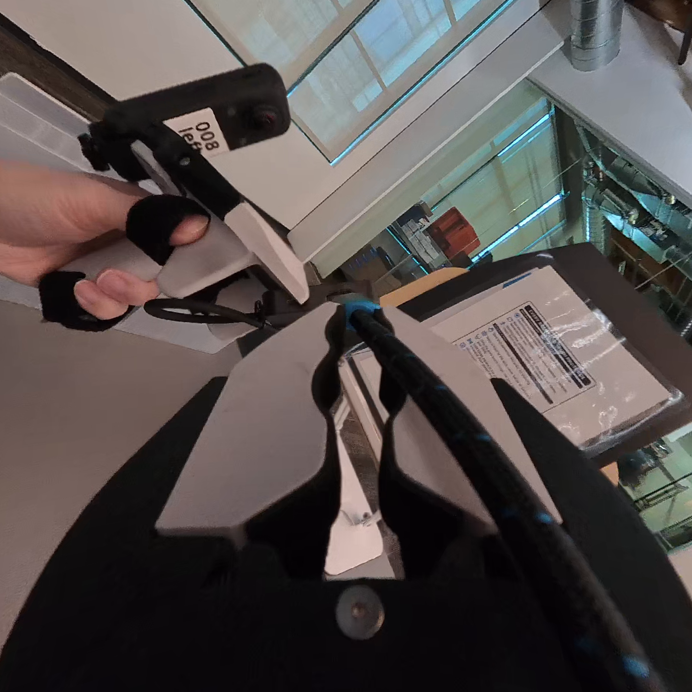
What's the distance from my viewpoint to point <583, 20>? (Unit: cm) No need to be exact. Say it as you would aloud. -> two hundred forty-nine centimetres
Which lies at the greater depth: point <593, 604> or point <24, 443>? -> point <24, 443>
Does point <137, 480> sit beyond the 4 centimetres mark from the camera? -> yep
